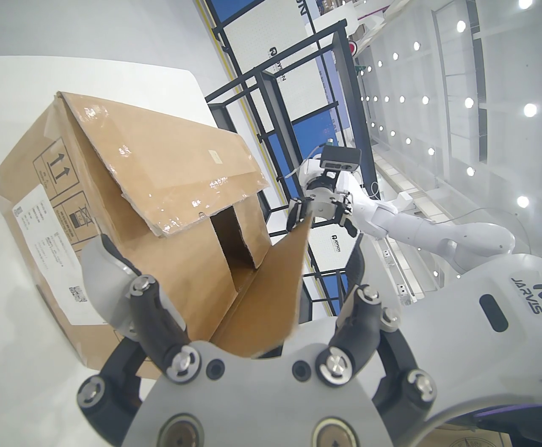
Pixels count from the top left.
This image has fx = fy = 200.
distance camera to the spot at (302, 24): 7ft
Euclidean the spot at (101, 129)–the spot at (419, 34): 21ft
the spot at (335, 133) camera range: 9ft
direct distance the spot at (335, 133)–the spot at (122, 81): 9ft
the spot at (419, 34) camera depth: 13ft
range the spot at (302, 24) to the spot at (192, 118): 9ft
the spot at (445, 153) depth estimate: 15ft
